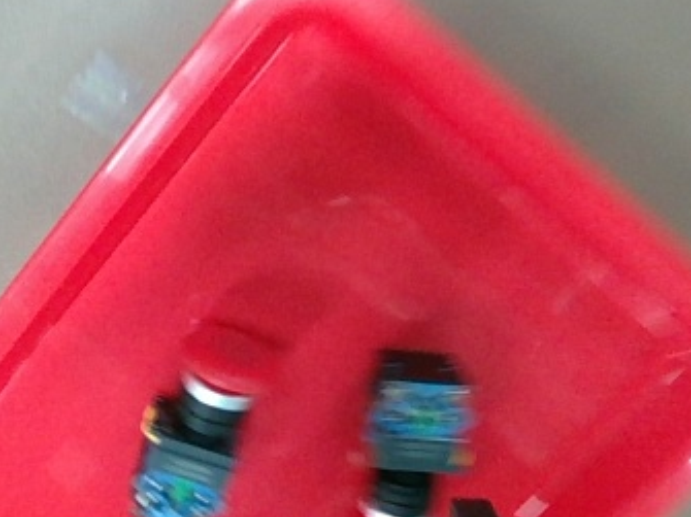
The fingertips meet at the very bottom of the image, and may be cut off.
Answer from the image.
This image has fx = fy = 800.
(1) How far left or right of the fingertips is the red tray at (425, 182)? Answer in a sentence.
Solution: With respect to the gripper tips, the lateral displacement of the red tray at (425, 182) is 70 mm to the right.
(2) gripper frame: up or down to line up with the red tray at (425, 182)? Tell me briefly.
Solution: It's up.
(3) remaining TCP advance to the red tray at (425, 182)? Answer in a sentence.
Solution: Counting only the direction the gripper points, the red tray at (425, 182) is ahead of the jaw tips by 142 mm.
